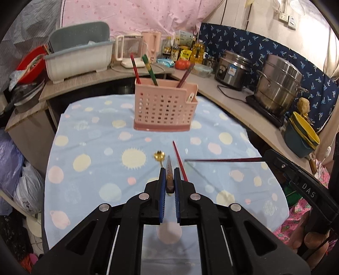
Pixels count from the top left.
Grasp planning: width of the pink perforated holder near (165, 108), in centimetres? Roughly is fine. Close to 18 centimetres.
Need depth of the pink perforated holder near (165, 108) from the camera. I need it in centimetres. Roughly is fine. Roughly 36 centimetres.
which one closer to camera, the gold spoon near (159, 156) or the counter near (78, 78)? The closer one is the gold spoon.
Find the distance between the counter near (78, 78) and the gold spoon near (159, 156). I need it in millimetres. Roughly 601 millimetres.
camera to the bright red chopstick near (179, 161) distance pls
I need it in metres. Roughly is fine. Its depth is about 0.33 metres.
